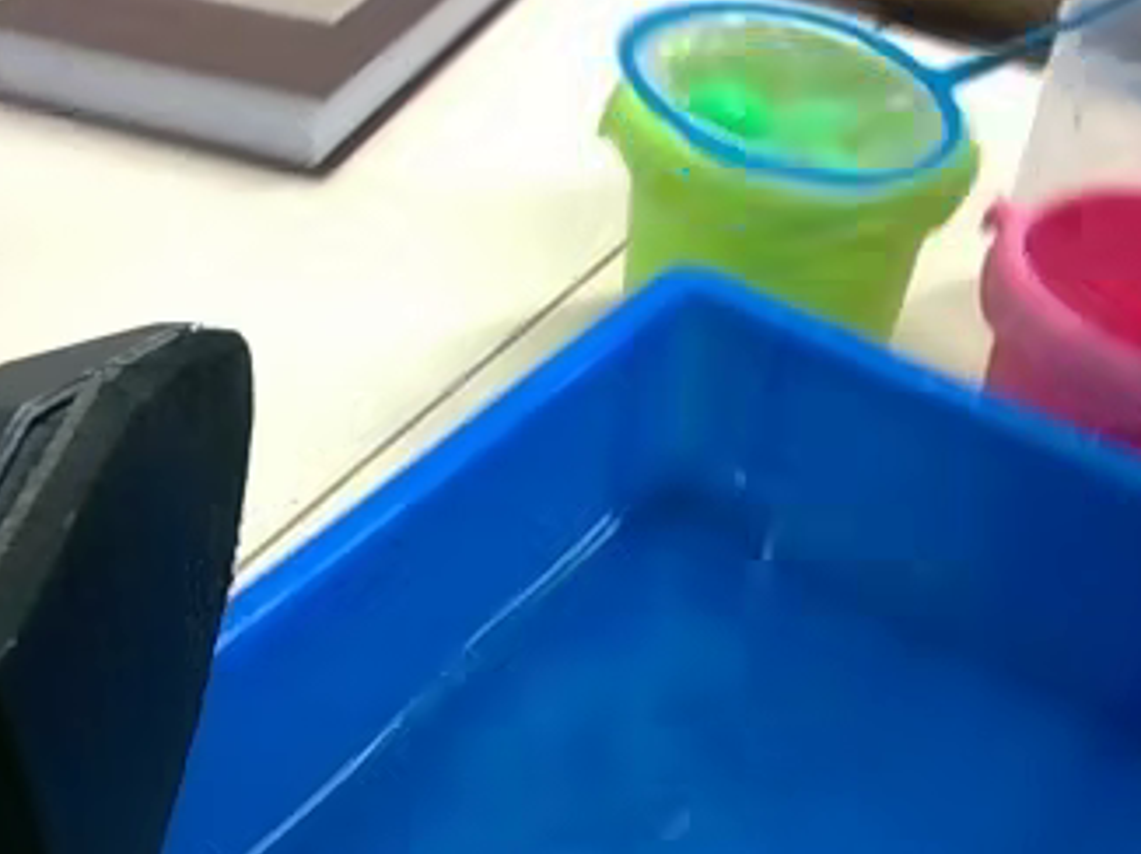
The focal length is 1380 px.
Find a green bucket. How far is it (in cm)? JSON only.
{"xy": [817, 218], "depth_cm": 36.5}
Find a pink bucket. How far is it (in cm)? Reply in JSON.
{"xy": [1097, 274], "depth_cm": 38.6}
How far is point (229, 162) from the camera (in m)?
0.550
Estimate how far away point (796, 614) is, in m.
0.355
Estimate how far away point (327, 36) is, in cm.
56.8
